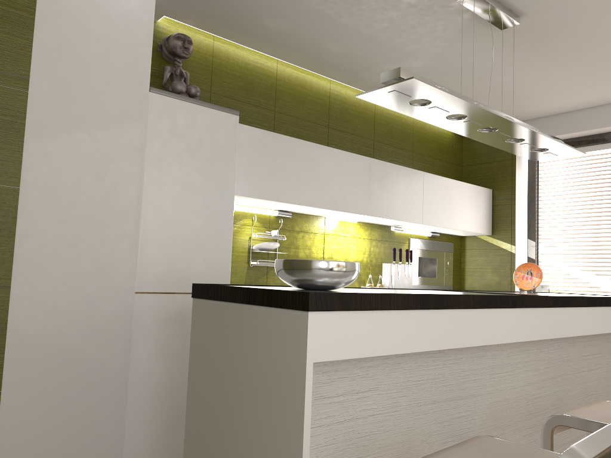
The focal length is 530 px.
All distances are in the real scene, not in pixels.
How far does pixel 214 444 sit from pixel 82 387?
2.98 feet

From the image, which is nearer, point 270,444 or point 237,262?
point 270,444

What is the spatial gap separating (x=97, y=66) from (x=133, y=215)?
71 cm

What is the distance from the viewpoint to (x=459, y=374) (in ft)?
7.53

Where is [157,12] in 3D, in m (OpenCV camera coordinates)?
(-0.86, -1.26, 3.08)

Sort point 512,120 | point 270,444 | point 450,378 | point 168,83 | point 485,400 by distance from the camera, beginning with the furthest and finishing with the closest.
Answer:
1. point 168,83
2. point 512,120
3. point 485,400
4. point 450,378
5. point 270,444

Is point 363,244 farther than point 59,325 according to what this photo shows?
Yes

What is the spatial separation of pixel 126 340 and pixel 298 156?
5.19 feet

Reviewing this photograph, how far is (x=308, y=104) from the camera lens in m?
3.95

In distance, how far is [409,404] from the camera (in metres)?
2.06

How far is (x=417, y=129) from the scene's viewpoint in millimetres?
4818

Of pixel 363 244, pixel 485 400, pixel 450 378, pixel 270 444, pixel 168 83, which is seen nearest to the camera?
pixel 270 444

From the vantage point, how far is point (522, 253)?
16.0ft

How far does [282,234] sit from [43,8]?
2.00 m

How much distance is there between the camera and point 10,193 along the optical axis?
2200 millimetres

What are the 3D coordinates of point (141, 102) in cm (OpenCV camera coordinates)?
(-81, -62, 259)

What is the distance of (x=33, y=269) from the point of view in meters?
2.25

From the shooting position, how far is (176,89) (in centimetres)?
294

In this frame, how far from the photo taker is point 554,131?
4.60 metres

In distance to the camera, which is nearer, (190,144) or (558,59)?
(190,144)

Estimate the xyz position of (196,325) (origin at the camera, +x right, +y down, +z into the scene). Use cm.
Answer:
(-40, 35, 193)

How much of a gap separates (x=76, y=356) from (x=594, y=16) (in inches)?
125

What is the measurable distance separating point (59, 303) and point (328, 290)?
4.05 ft
